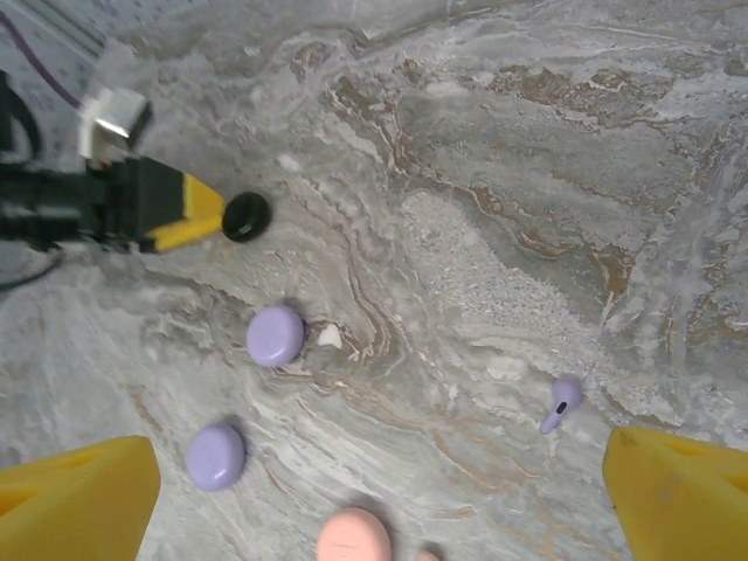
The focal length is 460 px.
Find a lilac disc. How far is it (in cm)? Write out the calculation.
Pixel: (276, 327)
Edges: (275, 305), (275, 366)
Size in the image = 366 - 305 = 61 px
Real size ≈ 4.7 cm
Distance from the camera = focal length · real size / size in the image = 460 · 4.7 / 61 = 35.4 cm
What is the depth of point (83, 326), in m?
0.500
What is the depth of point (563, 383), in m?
0.259
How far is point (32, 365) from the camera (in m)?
0.524
